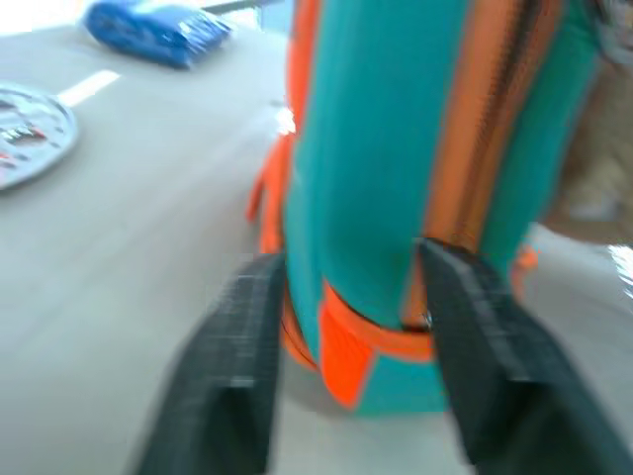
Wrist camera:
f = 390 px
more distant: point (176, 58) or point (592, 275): point (176, 58)
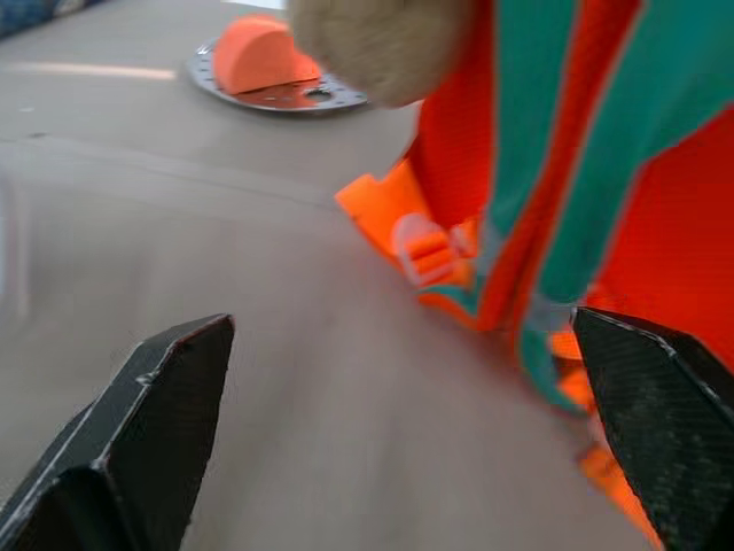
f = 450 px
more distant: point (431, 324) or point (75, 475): point (431, 324)
